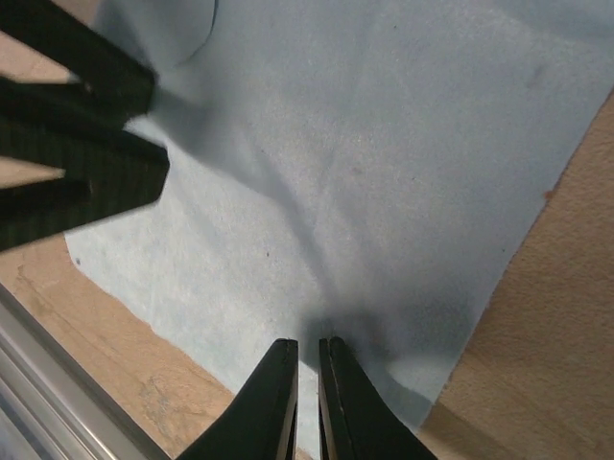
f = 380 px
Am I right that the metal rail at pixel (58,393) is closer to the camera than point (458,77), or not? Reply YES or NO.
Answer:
NO
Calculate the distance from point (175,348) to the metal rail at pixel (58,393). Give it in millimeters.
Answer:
123 millimeters
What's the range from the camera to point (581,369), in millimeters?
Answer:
68 millimeters
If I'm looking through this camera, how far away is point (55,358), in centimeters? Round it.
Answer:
21 centimeters
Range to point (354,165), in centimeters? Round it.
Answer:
8 centimeters
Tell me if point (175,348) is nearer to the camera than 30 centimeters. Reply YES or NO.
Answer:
YES
